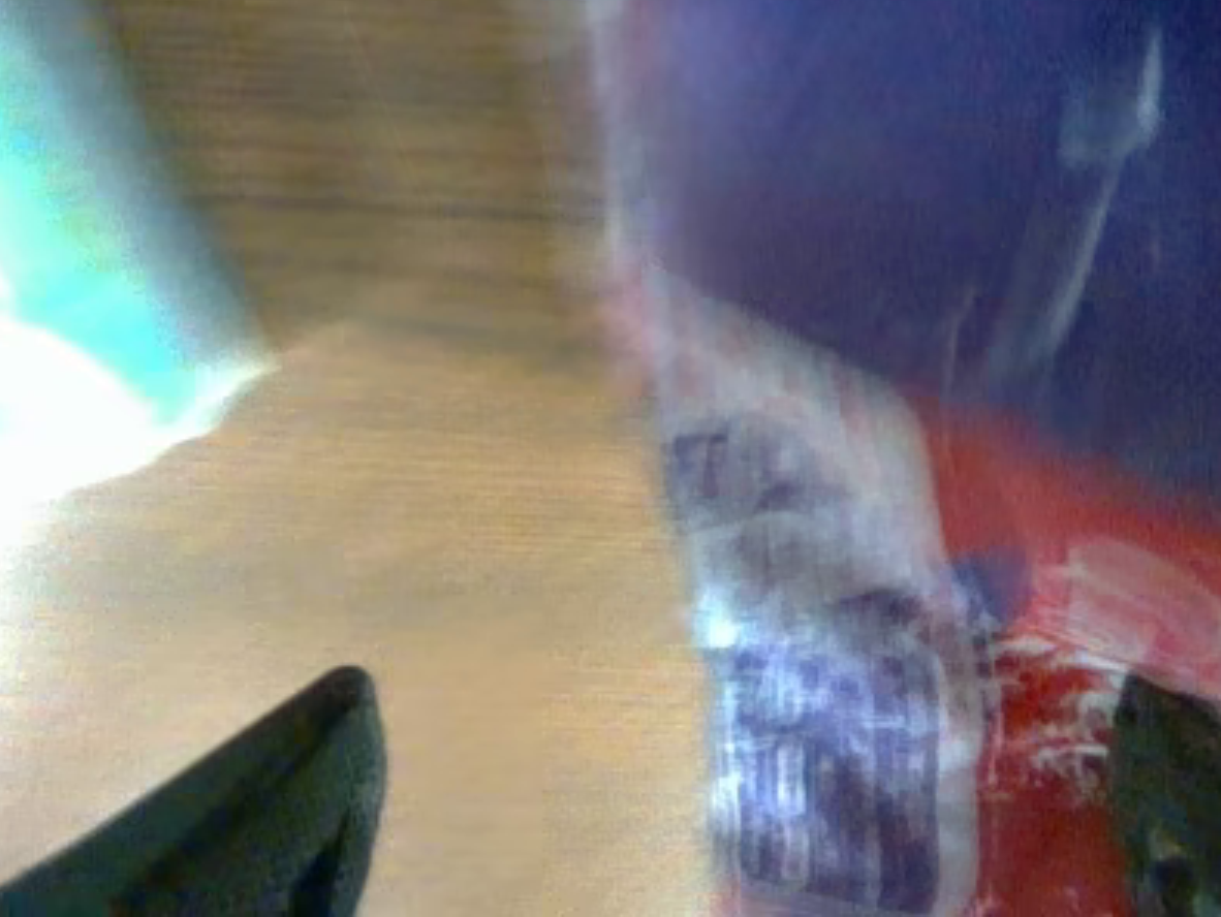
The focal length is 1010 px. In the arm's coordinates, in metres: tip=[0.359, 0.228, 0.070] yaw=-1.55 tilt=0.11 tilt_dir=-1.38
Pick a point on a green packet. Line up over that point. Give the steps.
Green packet: pixel (82, 360)
Going straight down, the gripper lands at: (684, 382)
Gap right in the image ≈ -0.086 m
Gap up in the image ≈ 0.012 m
Image right, in the arm's axes = (cos(yaw), sin(yaw)) = (cos(-1.55), sin(-1.55)) = (0.021, -1.000)
Image up, in the arm's axes = (-sin(yaw), cos(yaw)) = (1.000, 0.021)
Move = gap right × image right + gap up × image up = -0.086 × (0.021, -1.000) + 0.012 × (1.000, 0.021) = (0.010, 0.086) m
Target = tip + move = (0.359, 0.228) + (0.010, 0.086) = (0.369, 0.314) m
Length of the move = √(0.010² + 0.086²) = 0.087 m
Lined up before moving (within 0.02 m)? 0.087 ≥ 0.02, so no
